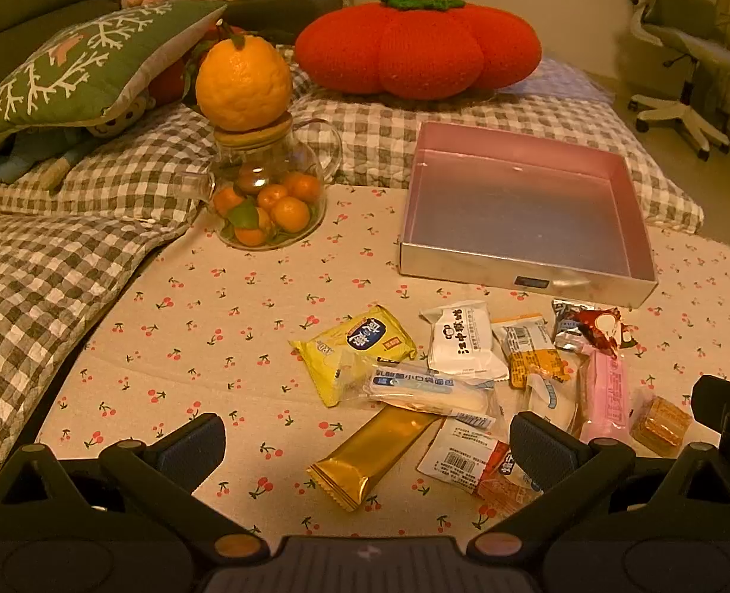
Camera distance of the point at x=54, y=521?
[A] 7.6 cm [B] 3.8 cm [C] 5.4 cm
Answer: C
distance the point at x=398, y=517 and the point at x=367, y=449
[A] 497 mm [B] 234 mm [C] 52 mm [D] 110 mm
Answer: C
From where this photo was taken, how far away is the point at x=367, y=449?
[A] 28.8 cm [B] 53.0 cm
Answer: A
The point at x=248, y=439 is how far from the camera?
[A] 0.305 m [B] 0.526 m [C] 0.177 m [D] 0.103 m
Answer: A
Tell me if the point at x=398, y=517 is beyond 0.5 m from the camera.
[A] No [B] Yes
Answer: A
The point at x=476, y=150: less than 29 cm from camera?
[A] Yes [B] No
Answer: B
